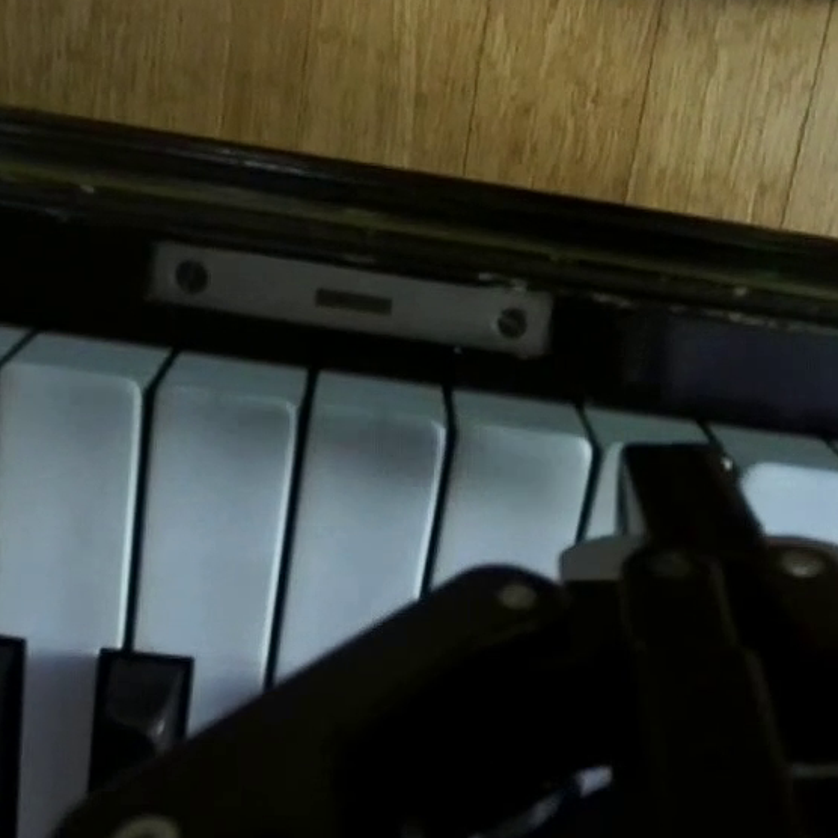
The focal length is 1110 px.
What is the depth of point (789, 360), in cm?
19.8
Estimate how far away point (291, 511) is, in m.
0.180
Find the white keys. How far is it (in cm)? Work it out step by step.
Position in the image: (356, 484)
Edge pixels: (294, 523), (429, 547)
Size in pixels = √((429 − 294)² + (547 − 523)²) = 137 px
True size ≈ 2.3 cm
Depth = focal length × true size ÷ size in pixels = 1110 × 2.3 ÷ 137 = 18.6 cm
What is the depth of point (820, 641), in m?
0.109
